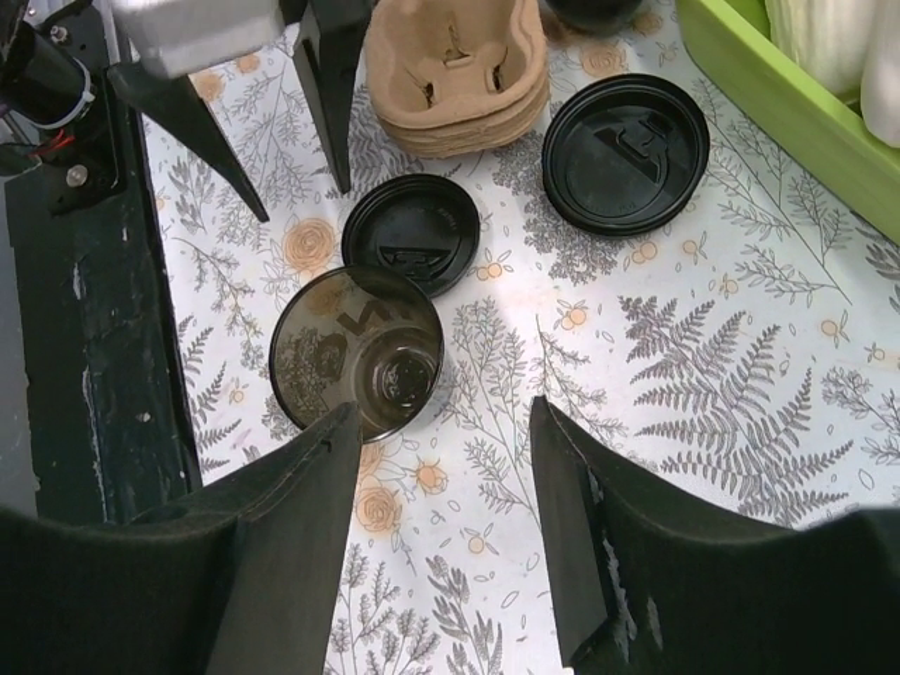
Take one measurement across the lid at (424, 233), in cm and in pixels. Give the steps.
Physical size ≈ 8.7 cm
Edge pixels: (357, 206), (475, 253)
Apparent size = sqrt((475 - 357)^2 + (253 - 206)^2) = 127 px
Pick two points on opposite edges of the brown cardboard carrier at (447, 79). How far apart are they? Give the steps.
Physical size ≈ 10.6 cm
Edge pixels: (366, 79), (547, 79)
Apparent size = 547 - 366 = 181 px
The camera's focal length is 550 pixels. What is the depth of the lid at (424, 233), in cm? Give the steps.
Depth = focal length * physical size / apparent size = 550 * 8.7 / 127 = 37.7 cm
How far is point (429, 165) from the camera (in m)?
0.385
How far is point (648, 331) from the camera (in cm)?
33.0
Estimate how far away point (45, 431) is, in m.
0.406
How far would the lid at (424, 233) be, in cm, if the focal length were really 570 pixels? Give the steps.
Depth = focal length * physical size / apparent size = 570 * 8.7 / 127 = 39.0 cm
